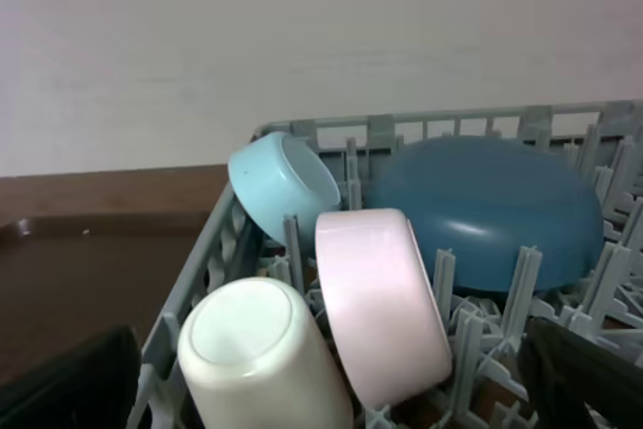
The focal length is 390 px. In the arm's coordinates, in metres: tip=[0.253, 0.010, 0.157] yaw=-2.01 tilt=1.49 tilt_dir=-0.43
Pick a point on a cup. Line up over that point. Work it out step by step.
Cup: at (249, 346)
Spot straight below the gripper: below the picture
Error right in the picture ≈ -0.034 m
Error up in the picture ≈ 0.042 m
Picture right, in the arm's axes = (cos(yaw), sin(yaw)) = (cos(-2.01), sin(-2.01)) = (-0.425, -0.905)
Picture up, in the arm's axes = (-sin(yaw), cos(yaw)) = (0.905, -0.425)
Move = error right · picture right + error up · picture up = -0.034 · (-0.425, -0.905) + 0.042 · (0.905, -0.425) = (0.052, 0.013) m
New position = tip + move = (0.253, 0.010) + (0.052, 0.013) = (0.305, 0.023) m
Distance to move = √(0.052² + 0.013²) = 0.054 m
Lined up before the move (within 0.02 m)? 0.054 ≥ 0.02, so no
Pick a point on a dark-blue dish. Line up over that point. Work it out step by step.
Dark-blue dish: at (484, 215)
Spot straight below the gripper: below the picture
Error right in the picture ≈ 0.106 m
Error up in the picture ≈ 0.174 m
Picture right, in the arm's axes = (cos(yaw), sin(yaw)) = (cos(-2.01), sin(-2.01)) = (-0.425, -0.905)
Picture up, in the arm's axes = (-sin(yaw), cos(yaw)) = (0.905, -0.425)
Move = error right · picture right + error up · picture up = 0.106 · (-0.425, -0.905) + 0.174 · (0.905, -0.425) = (0.112, -0.170) m
New position = tip + move = (0.253, 0.010) + (0.112, -0.170) = (0.365, -0.160) m
Distance to move = √(0.112² + (-0.170)²) = 0.204 m
Lined up before the move (within 0.02 m)? 0.204 ≥ 0.02, so no
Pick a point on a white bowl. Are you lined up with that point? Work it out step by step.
White bowl: at (381, 303)
Spot straight below the gripper: below the picture
Error right in the picture ≈ 0.022 m
Error up in the picture ≈ 0.071 m
Picture right, in the arm's axes = (cos(yaw), sin(yaw)) = (cos(-2.01), sin(-2.01)) = (-0.425, -0.905)
Picture up, in the arm's axes = (-sin(yaw), cos(yaw)) = (0.905, -0.425)
Move = error right · picture right + error up · picture up = 0.022 · (-0.425, -0.905) + 0.071 · (0.905, -0.425) = (0.055, -0.050) m
New position = tip + move = (0.253, 0.010) + (0.055, -0.050) = (0.308, -0.040) m
Distance to move = √(0.055² + (-0.050)²) = 0.074 m
Lined up (within 0.02 m)? 0.074 ≥ 0.02, so no
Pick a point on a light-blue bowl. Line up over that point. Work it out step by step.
Light-blue bowl: at (286, 185)
Spot straight below the gripper: below the picture
Error right in the picture ≈ -0.039 m
Error up in the picture ≈ 0.225 m
Picture right, in the arm's axes = (cos(yaw), sin(yaw)) = (cos(-2.01), sin(-2.01)) = (-0.425, -0.905)
Picture up, in the arm's axes = (-sin(yaw), cos(yaw)) = (0.905, -0.425)
Move = error right · picture right + error up · picture up = -0.039 · (-0.425, -0.905) + 0.225 · (0.905, -0.425) = (0.220, -0.060) m
New position = tip + move = (0.253, 0.010) + (0.220, -0.060) = (0.473, -0.050) m
Distance to move = √(0.220² + (-0.060)²) = 0.228 m
Lined up before the move (within 0.02 m)? 0.228 ≥ 0.02, so no
